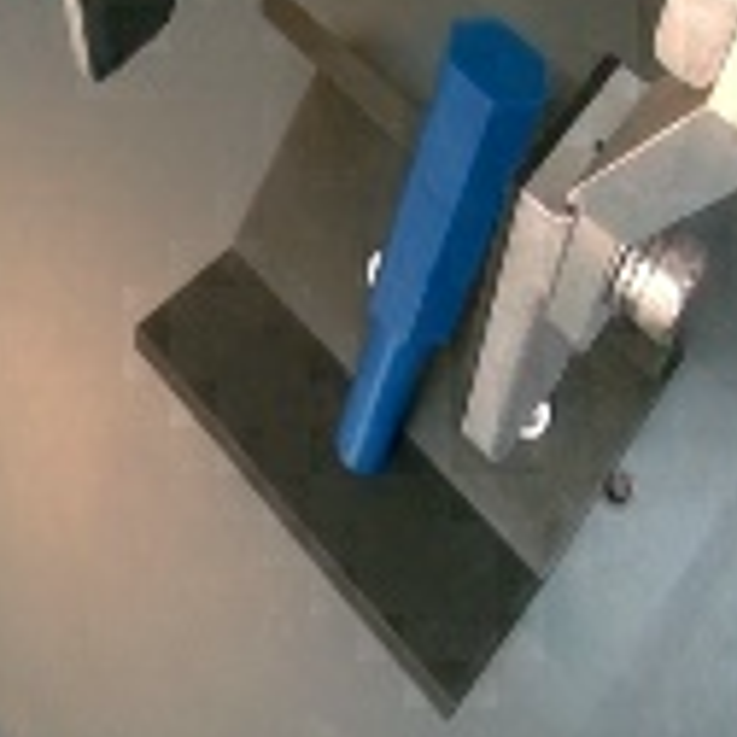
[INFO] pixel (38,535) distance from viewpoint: 0.32 m.
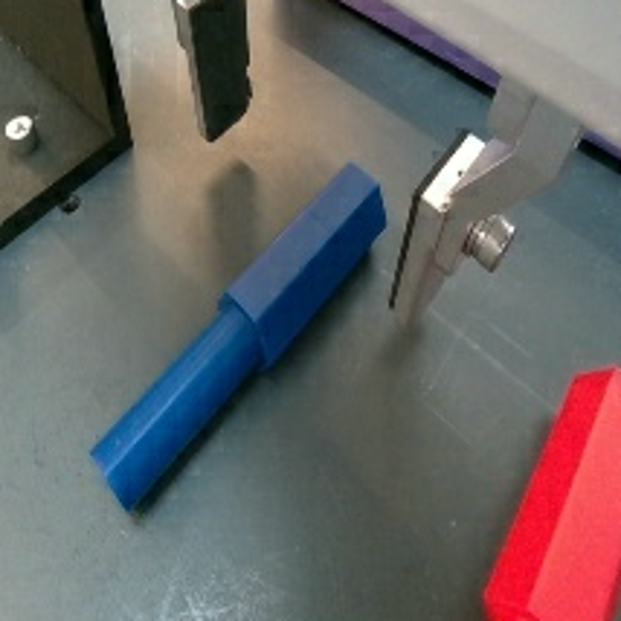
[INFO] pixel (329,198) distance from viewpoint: 0.14 m.
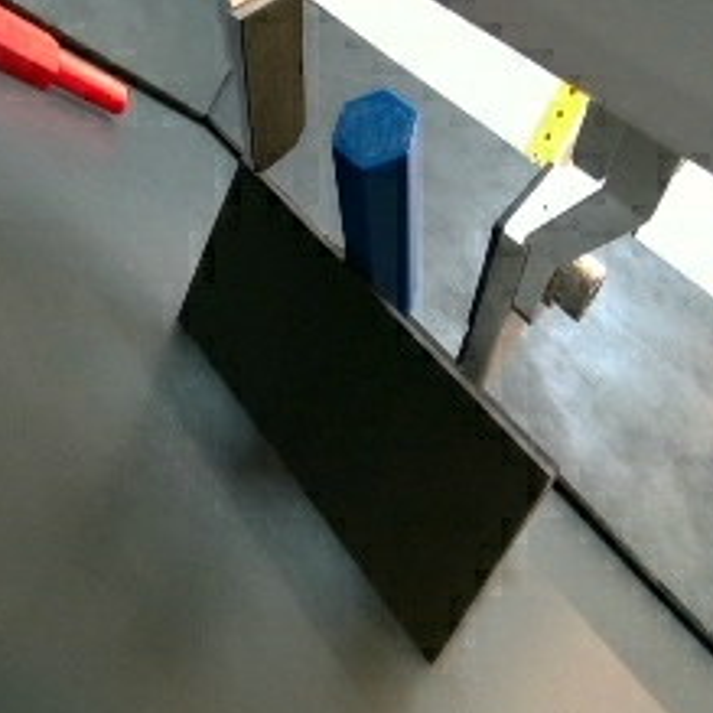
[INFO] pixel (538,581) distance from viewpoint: 0.22 m.
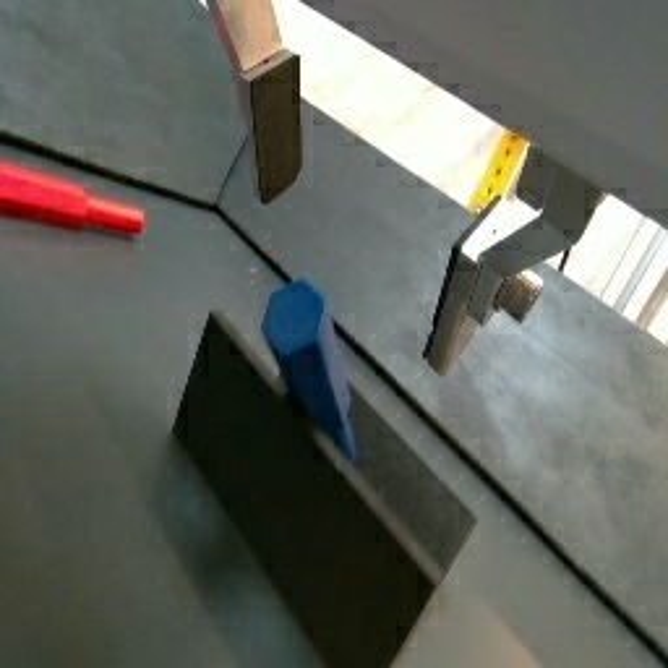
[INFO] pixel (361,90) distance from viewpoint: 0.60 m.
